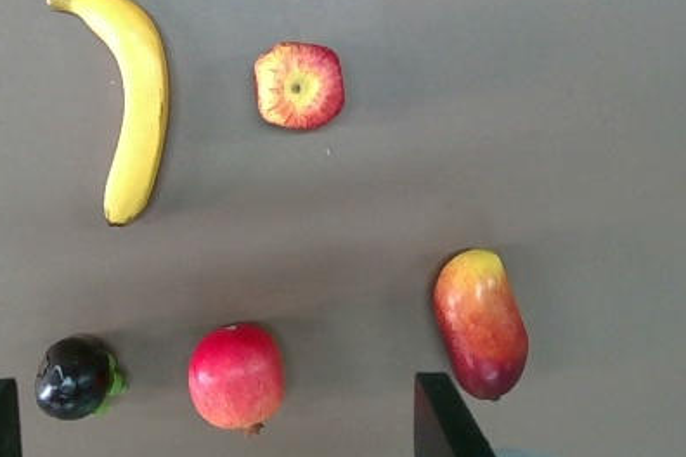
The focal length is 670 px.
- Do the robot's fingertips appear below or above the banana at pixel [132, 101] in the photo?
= below
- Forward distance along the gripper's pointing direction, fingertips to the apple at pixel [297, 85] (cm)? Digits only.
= 31.9
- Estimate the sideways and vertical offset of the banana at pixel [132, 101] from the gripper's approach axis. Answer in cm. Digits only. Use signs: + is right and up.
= [-8.9, 5.9]
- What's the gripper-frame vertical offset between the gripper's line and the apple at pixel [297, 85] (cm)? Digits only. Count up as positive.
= 7.1
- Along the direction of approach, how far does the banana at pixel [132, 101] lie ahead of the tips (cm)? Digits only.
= 35.0
